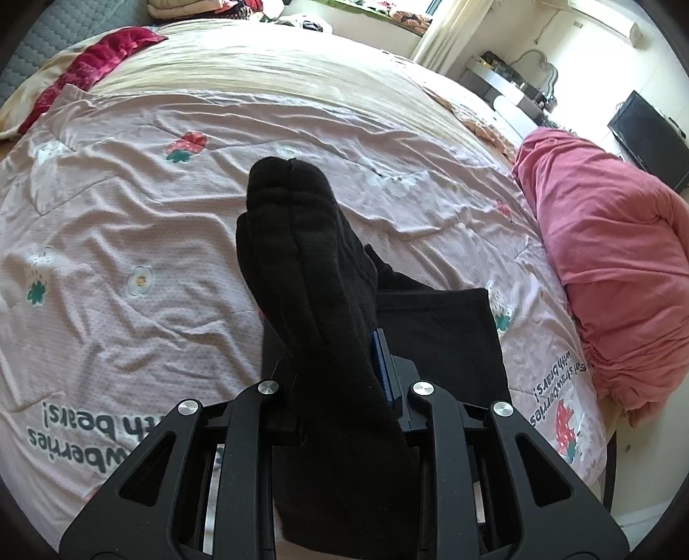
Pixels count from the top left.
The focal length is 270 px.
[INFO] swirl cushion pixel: not in frame
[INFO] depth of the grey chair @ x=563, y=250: grey chair not found
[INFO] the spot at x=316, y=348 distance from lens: 8 centimetres
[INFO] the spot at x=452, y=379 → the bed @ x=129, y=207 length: 39 centimetres
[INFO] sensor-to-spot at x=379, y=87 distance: 64 centimetres
